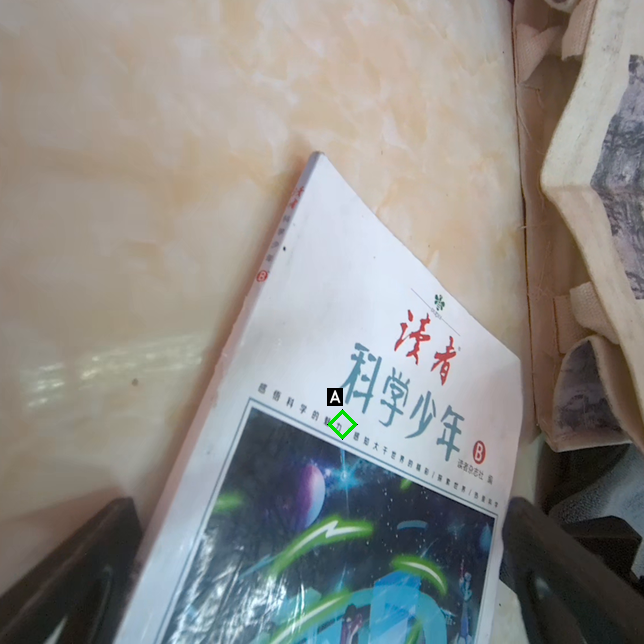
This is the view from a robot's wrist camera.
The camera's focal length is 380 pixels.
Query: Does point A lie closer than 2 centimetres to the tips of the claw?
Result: no
